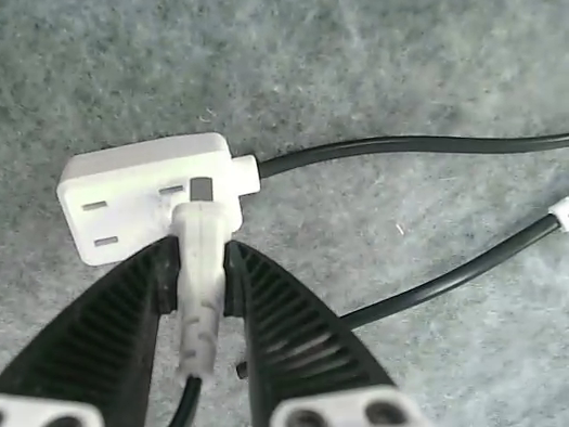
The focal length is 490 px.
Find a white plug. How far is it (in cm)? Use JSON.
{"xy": [119, 194], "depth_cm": 13.6}
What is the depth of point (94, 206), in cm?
13.7
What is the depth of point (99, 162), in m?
0.14
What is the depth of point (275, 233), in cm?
16.5
